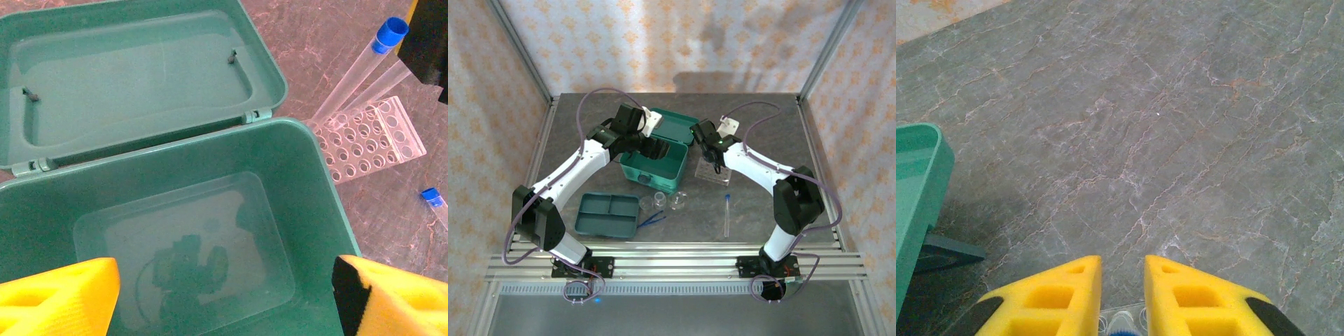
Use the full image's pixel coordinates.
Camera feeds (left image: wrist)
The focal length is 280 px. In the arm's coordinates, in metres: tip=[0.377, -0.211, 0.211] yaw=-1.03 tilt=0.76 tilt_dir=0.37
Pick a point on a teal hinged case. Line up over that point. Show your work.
Teal hinged case: at (309, 203)
Spot straight below the gripper: (194, 258)
Offset right in the image ≈ 0.083 m
Offset up in the image ≈ 0.043 m
Image right, in the arm's axes = (cos(yaw), sin(yaw)) = (cos(-1.03), sin(-1.03)) = (0.515, -0.857)
Image up, in the arm's axes = (-sin(yaw), cos(yaw)) = (0.857, 0.515)
Move = offset right × image right + offset up × image up = 0.083 × (0.515, -0.857) + 0.043 × (0.857, 0.515) = (0.080, -0.049) m
New position = tip + move = (0.377, -0.211) + (0.080, -0.049) = (0.457, -0.260) m
Length of the move = √(0.080² + (-0.049)²) = 0.094 m
Already lined up (within 0.02 m)? 0.094 ≥ 0.02, so no
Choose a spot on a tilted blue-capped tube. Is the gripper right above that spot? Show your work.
Tilted blue-capped tube: at (371, 56)
Spot straight below the gripper: (194, 258)
Offset right in the image ≈ 0.118 m
Offset up in the image ≈ 0.142 m
Image right, in the arm's axes = (cos(yaw), sin(yaw)) = (cos(-1.03), sin(-1.03)) = (0.515, -0.857)
Image up, in the arm's axes = (-sin(yaw), cos(yaw)) = (0.857, 0.515)
Move = offset right × image right + offset up × image up = 0.118 × (0.515, -0.857) + 0.142 × (0.857, 0.515) = (0.182, -0.028) m
New position = tip + move = (0.377, -0.211) + (0.182, -0.028) = (0.559, -0.239) m
Length of the move = √(0.182² + (-0.028)²) = 0.184 m
Lined up (within 0.02 m)? 0.184 ≥ 0.02, so no
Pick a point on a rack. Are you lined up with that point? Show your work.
Rack: at (364, 140)
Spot straight below the gripper: (194, 258)
Offset right in the image ≈ 0.200 m
Offset up in the image ≈ 0.134 m
Image right, in the arm's axes = (cos(yaw), sin(yaw)) = (cos(-1.03), sin(-1.03)) = (0.515, -0.857)
Image up, in the arm's axes = (-sin(yaw), cos(yaw)) = (0.857, 0.515)
Move = offset right × image right + offset up × image up = 0.200 × (0.515, -0.857) + 0.134 × (0.857, 0.515) = (0.218, -0.102) m
New position = tip + move = (0.377, -0.211) + (0.218, -0.102) = (0.595, -0.313) m
Length of the move = √(0.218² + (-0.102)²) = 0.241 m
Lined up (within 0.02 m)? 0.241 ≥ 0.02, so no
